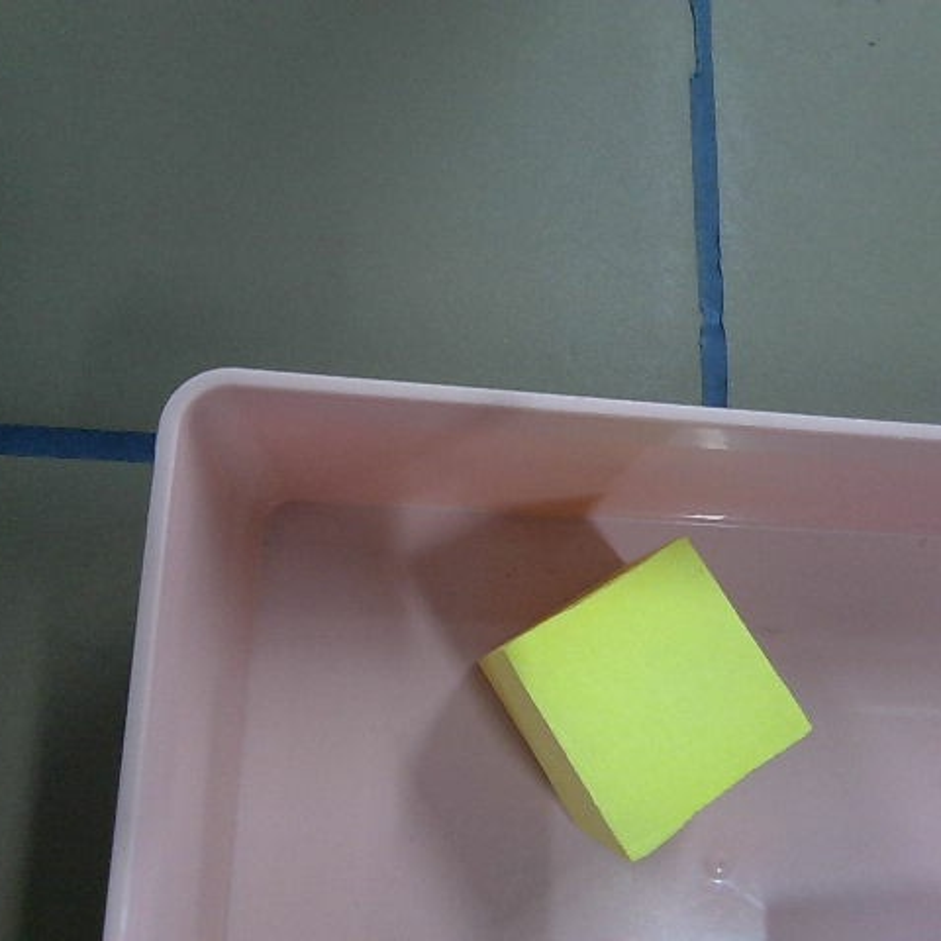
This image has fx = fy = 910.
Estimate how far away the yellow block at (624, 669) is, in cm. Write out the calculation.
Real size ≈ 6.3 cm
Edge pixels: (578, 599), (711, 801)
Size in pixels = √((711 − 578)² + (801 − 599)²) = 242 px
Depth = focal length × real size ÷ size in pixels = 910 × 6.3 ÷ 242 = 23.7 cm
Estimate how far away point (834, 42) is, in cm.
37.2
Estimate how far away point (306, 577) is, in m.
0.294
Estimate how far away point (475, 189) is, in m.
0.335
